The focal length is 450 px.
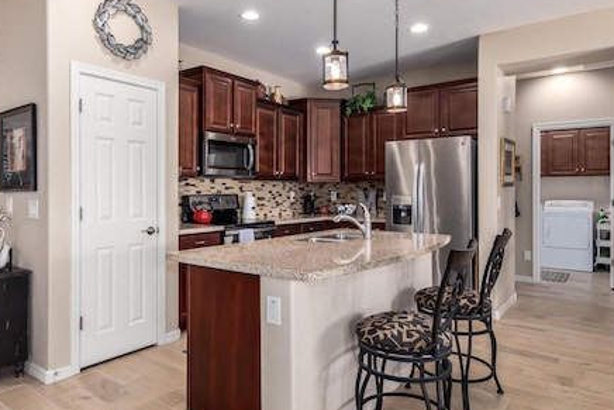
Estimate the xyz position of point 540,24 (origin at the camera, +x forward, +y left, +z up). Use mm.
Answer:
(3998, -2071, 1610)

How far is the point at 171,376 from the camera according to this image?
297 centimetres

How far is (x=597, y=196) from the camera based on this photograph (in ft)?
23.1

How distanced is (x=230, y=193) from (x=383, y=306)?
9.58 ft

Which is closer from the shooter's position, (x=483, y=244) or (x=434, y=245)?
(x=434, y=245)

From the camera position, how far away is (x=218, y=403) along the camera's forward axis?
228 centimetres

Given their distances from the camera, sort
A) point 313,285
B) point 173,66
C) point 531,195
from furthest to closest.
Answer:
point 531,195 > point 173,66 > point 313,285

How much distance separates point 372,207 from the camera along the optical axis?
6225 mm

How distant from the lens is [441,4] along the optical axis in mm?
3609

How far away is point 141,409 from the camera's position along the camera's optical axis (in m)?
2.53

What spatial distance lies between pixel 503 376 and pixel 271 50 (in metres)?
3.72

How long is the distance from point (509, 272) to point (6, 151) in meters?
4.76

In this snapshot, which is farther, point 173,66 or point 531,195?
point 531,195

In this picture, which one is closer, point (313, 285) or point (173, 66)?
point (313, 285)

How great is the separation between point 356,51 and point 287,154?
4.88 feet

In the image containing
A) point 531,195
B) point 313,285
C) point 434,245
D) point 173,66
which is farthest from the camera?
point 531,195

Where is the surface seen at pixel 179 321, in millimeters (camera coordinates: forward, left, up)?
(3770, 1075, -978)

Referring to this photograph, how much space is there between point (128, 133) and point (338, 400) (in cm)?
234

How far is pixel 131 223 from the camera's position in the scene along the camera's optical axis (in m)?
3.33

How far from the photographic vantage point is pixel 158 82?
347cm

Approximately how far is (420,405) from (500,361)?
988 millimetres

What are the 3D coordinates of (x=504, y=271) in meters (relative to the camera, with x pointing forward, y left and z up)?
(4.72, -2.04, -0.68)

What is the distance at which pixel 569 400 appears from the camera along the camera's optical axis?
2714mm
